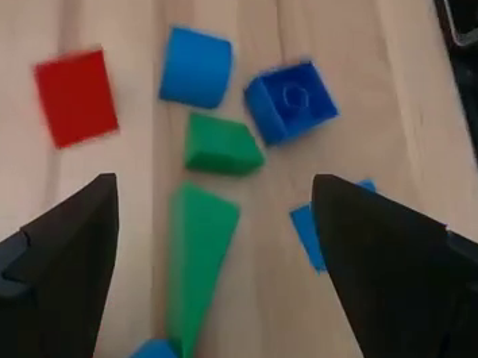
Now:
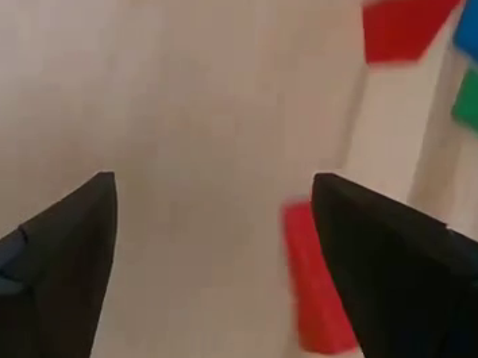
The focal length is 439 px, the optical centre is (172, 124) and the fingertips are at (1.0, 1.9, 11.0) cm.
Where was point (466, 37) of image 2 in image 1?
[171, 88]
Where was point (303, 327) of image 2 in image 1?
out of view
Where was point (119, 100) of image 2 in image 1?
out of view
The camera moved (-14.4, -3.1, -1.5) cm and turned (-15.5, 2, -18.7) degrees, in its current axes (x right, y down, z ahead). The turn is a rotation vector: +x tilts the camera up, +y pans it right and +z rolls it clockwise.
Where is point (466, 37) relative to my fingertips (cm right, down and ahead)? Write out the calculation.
Same point in image 1: (171, 88)
Lens distortion: small
With the camera's turn undone = (171, 88) rotated by (15.5, -2, 18.7) degrees = (188, -36)
Shift in x = 188 - 466 = -278 px
Pixels from centre = 188 - 172 = 16 px
Depth = (focal length · move right - pixels from centre · move ahead) / shift = (439 · (-14.4) - 16 · (-1.5)) / (-278) = (-6321.6 - (-24)) / (-278) = -6297.6 / (-278) = 22.7 cm
Right of the camera ≈ 15.4 cm
Down from the camera ≈ -4.6 cm
From the fingertips = (right, down, depth) - fingertips = (15.4, -4.6, 22.7) - (1.0, 1.9, 11.0) = (14.4, -6.5, 11.7) cm
Between the fingers? no
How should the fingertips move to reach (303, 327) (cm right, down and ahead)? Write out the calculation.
Same point in image 1: out of view, so can't triangulate
Depth by eye ≈ 18.6 cm
Right of the camera = (x - centre x) · depth / focal length = (303 - 172) · 18.6 / 439 = 5.6 cm
Down from the camera = (y - centre y) · depth / focal length = (327 - 124) · 18.6 / 439 = 8.6 cm
From the fingertips = (right, down, depth) - fingertips = (5.6, 8.6, 18.6) - (1.0, 1.9, 11.0) = (4.6, 6.7, 7.6) cm
Between the fingers? no
